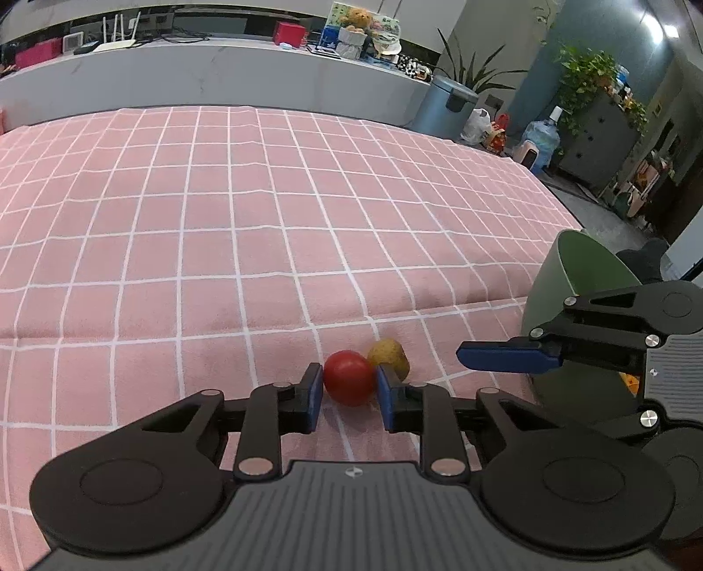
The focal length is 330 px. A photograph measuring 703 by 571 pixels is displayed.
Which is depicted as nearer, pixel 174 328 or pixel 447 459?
pixel 447 459

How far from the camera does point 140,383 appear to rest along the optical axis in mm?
139

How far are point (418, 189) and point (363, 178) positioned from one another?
6.7 cm

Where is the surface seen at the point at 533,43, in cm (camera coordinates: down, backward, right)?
(-175.2, -151.7, 125.9)

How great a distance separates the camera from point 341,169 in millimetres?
328

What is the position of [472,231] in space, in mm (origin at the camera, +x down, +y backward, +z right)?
(-67, -331, 128)

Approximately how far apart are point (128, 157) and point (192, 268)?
0.17m

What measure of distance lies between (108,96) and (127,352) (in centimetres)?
160.2

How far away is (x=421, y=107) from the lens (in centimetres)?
143.2

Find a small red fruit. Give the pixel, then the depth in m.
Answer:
(349, 383), 0.153 m

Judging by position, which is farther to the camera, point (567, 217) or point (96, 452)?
point (567, 217)

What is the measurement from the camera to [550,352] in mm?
134

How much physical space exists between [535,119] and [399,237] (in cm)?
270.7

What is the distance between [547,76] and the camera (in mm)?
1753

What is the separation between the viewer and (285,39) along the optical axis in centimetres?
121.2

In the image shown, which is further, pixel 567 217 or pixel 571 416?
pixel 567 217

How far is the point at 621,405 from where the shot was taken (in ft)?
0.44

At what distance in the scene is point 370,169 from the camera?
1.141 feet
